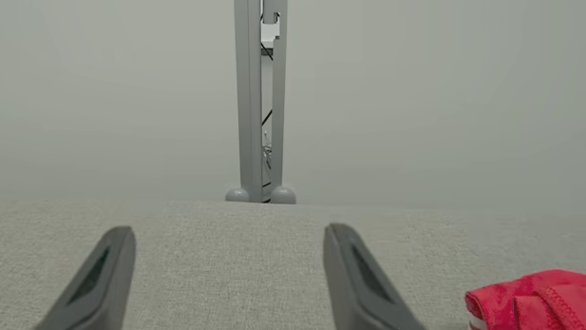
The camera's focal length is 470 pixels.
Of point <500, 89> and point <172, 278>, the shallower in depth is point <172, 278>.
The depth at point <418, 37> is 66.6 centimeters.
The real-world distance between point <217, 320> and point <500, 89> is approximately 55.4 centimeters.
Given point <232, 26> and point <55, 247>, the farther one from the lens is point <232, 26>.
In camera coordinates, point <217, 320> has a depth of 28.2 centimeters.
Point <232, 26> lies at a distance from point <270, 130> of about 16.2 centimeters.
